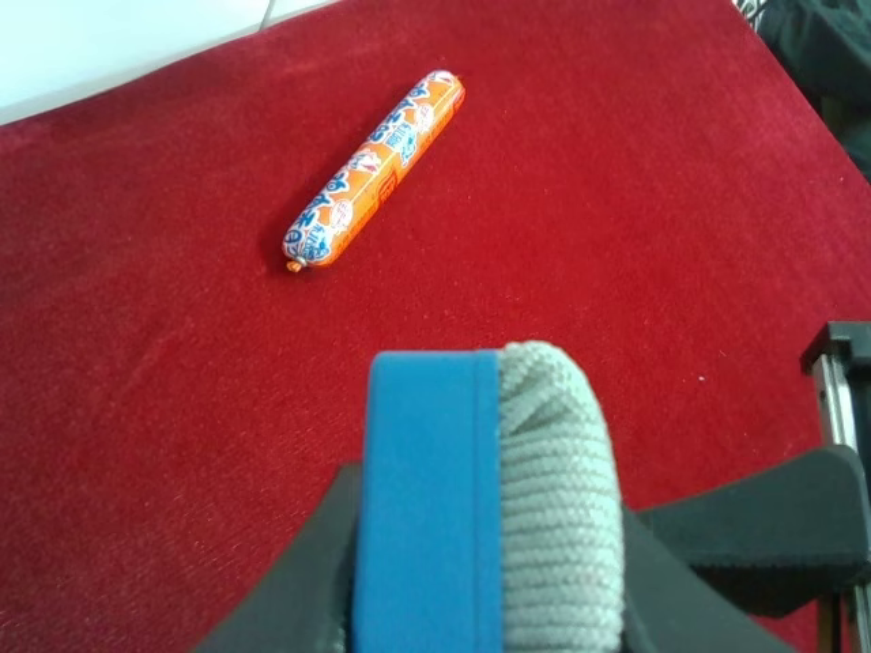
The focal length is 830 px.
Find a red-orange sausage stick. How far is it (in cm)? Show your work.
Position in the image: (374, 169)
Opposite edges: (352, 156), (392, 190)
Span in the image = √((392 - 352)² + (190 - 156)²) = 52 px
Real span ≈ 3.0 cm
Depth = focal length · real span / span in the image = 830 · 3.0 / 52 = 47.9 cm
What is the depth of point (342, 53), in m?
0.502
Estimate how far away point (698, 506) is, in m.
0.161
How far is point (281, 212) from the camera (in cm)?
43.8
